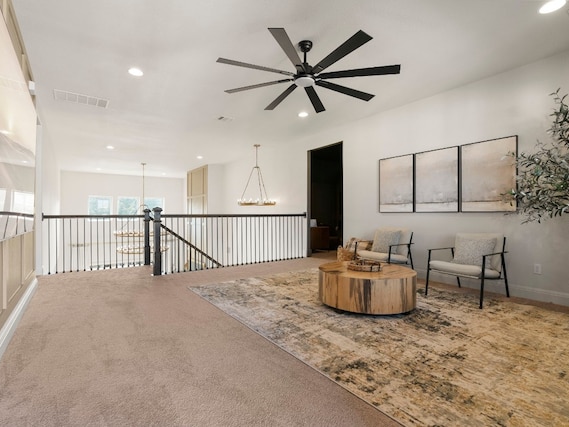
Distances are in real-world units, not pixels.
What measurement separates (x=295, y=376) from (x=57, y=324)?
2348 millimetres

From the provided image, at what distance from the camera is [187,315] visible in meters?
3.04

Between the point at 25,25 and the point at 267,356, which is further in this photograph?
the point at 25,25

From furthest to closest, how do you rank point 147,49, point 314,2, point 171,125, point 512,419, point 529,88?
1. point 171,125
2. point 529,88
3. point 147,49
4. point 314,2
5. point 512,419

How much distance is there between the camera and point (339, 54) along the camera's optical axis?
2.61 metres

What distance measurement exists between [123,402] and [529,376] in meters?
2.51

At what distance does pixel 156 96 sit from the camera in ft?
14.7

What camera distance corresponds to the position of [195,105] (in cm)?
489

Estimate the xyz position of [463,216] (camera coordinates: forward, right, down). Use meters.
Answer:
(4.43, 2.58, 0.04)

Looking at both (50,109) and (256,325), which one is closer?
(256,325)

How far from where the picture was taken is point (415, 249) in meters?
5.02

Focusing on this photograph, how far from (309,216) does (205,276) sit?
3.03 metres

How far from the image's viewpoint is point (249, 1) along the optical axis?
256cm

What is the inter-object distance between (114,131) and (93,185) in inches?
276

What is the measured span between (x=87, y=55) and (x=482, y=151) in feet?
16.7

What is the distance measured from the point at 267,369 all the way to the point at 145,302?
6.90ft

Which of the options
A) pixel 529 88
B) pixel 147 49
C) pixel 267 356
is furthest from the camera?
pixel 529 88

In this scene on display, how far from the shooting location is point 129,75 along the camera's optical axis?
3.79 meters

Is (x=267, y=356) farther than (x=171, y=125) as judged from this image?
No

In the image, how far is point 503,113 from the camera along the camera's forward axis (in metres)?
4.04

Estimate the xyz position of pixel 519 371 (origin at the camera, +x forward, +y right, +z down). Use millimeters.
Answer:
(2049, 1555, 1049)

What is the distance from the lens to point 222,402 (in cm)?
166

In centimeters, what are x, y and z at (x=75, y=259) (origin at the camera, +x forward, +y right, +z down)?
(1078, -782, 172)
